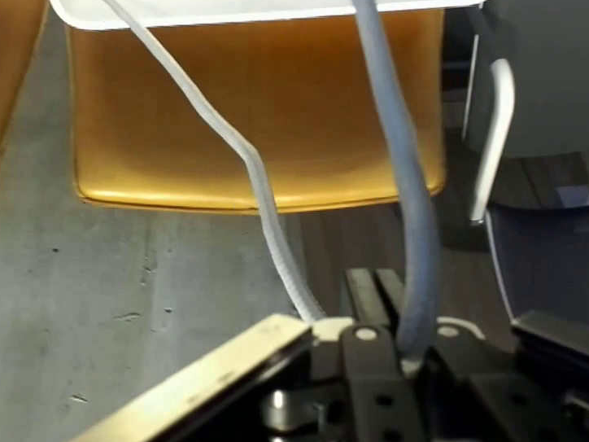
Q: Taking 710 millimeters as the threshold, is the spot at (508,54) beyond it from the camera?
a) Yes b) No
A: a
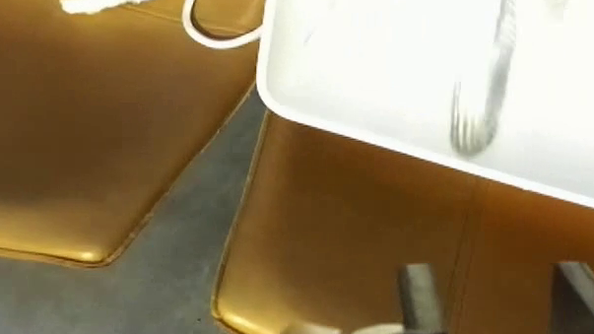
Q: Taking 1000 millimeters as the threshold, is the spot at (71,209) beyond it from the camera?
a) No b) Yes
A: a
